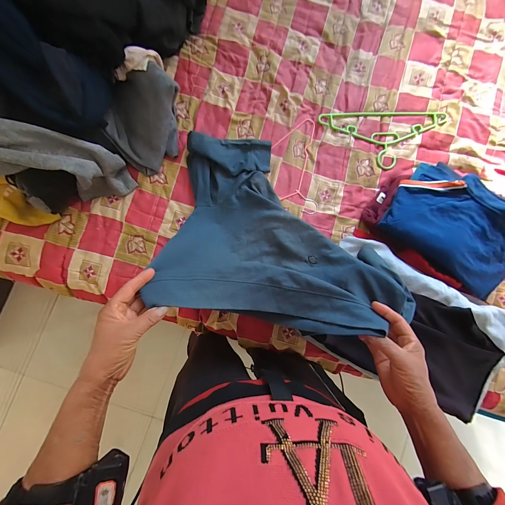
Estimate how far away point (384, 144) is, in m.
0.716
